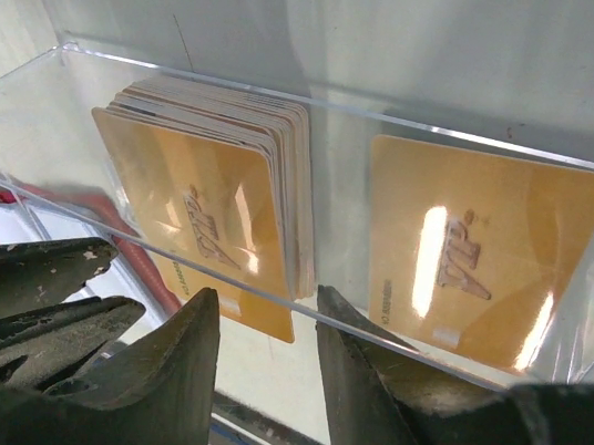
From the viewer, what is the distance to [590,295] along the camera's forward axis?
126 mm

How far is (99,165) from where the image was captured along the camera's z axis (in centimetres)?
21.2

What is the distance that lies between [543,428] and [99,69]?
17.0cm

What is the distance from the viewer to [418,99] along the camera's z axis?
0.379 ft

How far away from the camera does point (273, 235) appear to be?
135 millimetres

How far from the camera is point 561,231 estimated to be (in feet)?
0.380

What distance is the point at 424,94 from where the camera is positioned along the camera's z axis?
0.114 meters

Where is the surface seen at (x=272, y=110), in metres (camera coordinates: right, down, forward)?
(-0.007, -0.030, 0.129)

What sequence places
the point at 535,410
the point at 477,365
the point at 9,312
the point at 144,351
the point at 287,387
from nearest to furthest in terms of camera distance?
1. the point at 535,410
2. the point at 144,351
3. the point at 9,312
4. the point at 477,365
5. the point at 287,387

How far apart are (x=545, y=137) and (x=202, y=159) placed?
8.2cm

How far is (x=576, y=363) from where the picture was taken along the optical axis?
0.146 meters

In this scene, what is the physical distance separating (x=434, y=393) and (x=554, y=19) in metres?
0.072

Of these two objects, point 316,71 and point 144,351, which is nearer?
point 144,351

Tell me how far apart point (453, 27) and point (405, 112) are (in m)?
0.023

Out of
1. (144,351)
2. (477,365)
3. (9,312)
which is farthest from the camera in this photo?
(477,365)

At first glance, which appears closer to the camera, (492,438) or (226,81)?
(492,438)

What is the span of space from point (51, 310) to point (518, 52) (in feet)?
0.438

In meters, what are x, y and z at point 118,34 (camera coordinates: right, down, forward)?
(-0.057, -0.059, 0.149)

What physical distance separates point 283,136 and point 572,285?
0.275 ft

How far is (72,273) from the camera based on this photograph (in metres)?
0.151

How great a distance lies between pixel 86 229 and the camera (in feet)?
0.793

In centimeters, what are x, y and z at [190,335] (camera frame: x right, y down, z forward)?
(-2.3, 2.4, 10.0)

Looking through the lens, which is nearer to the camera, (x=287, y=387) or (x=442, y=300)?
(x=442, y=300)
